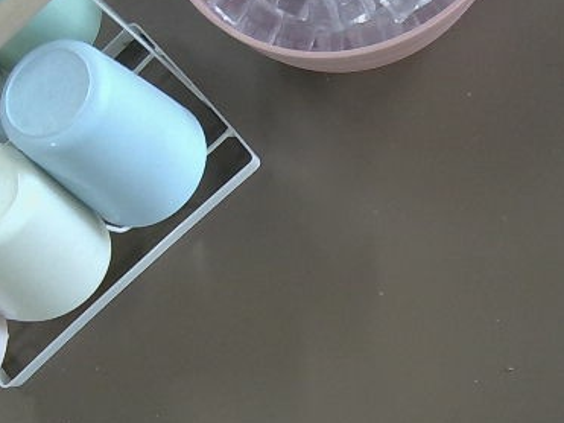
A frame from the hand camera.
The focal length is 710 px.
Q1. If I'm looking through this camera, how far away is the point at (204, 119)? Roughly is fine. Tell me briefly.
A1. Depth: 481 mm.

Q2. How far does the camera sit from the point at (434, 60)? Roughly is fine. Tell me briefly.
A2. Estimated at 457 mm.

Q3. Pick the nearer of the point at (403, 146) and the point at (82, 224). Tell me briefly.
A3. Going with the point at (82, 224).

Q4. From where the camera stands, is the point at (53, 57) or the point at (461, 172) closer? Answer in a sentence.
A4. The point at (53, 57) sits closer.

Q5. How far is the point at (403, 146) from the point at (53, 57)? Roughly is fine. Tell me briefly.
A5. Around 216 mm.

Q6. Please report the distance between the lens and the point at (178, 72). Roughly is fine. Tell me briefly.
A6. Estimated at 492 mm.

Q7. How much distance lies between the point at (434, 60) and the point at (82, 224), point to point? Roughly is fine. Tell me briefly.
A7. 240 mm

